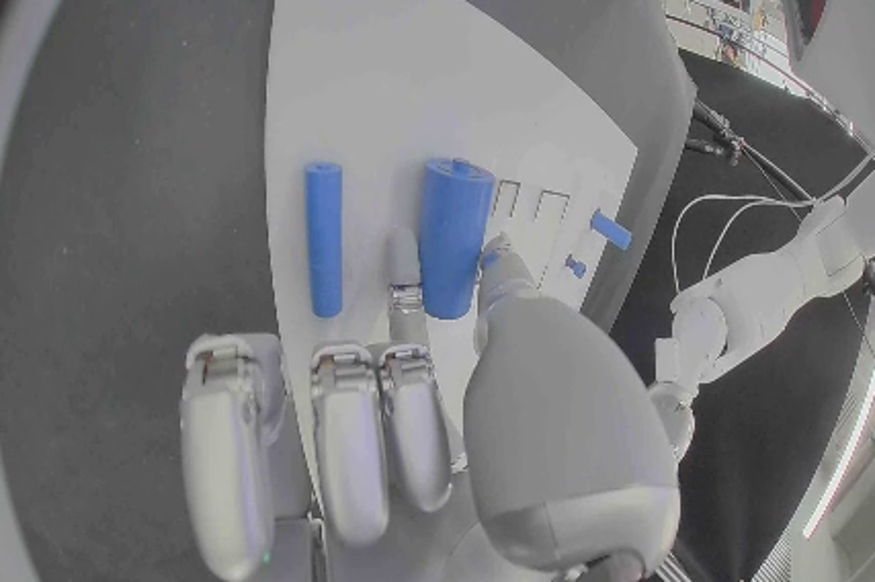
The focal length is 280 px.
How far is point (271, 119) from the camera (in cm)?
7.4
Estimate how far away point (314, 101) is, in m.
0.08
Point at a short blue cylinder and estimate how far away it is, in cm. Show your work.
Position in the image: (453, 236)
Endpoints: (419, 234), (482, 244)
Size in the image = √((482 − 419)² + (244 − 234)²) = 64 px
Real size ≈ 2.9 cm
Depth = focal length × real size / size in the image = 280 × 2.9 / 64 = 12.7 cm
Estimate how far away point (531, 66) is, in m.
0.14
